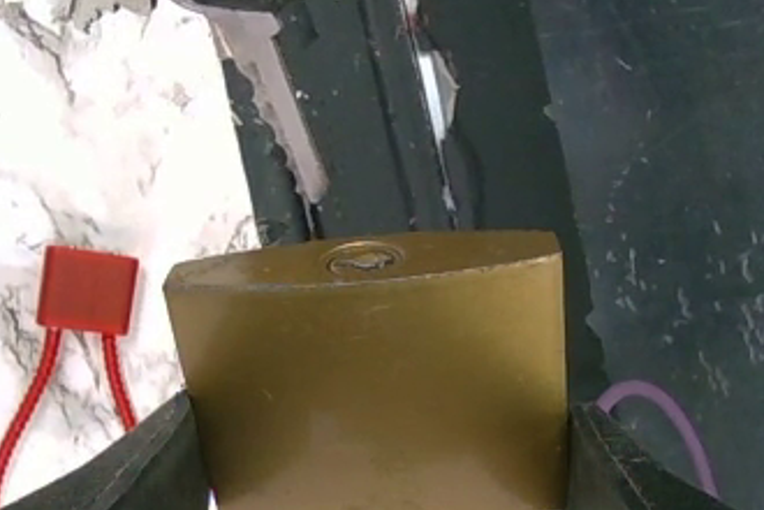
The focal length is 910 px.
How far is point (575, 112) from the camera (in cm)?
43.6
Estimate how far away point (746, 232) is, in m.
0.475
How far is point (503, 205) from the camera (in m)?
0.422
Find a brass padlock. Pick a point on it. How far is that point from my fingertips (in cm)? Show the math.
Where the fingertips would meet: at (393, 427), depth ~ 14.9 cm
Brass padlock: at (376, 381), depth ~ 12.8 cm
Forward = object depth - fingertip depth = 12.8 - 14.9 = -2.1 cm
Right of the fingertips ~ -0.2 cm
Down from the fingertips ~ -0.9 cm
Distance = sqrt(forward**2 + right**2 + down**2) = sqrt((-2.1)**2 + (-0.2)**2 + (-0.9)**2) = 2.3 cm
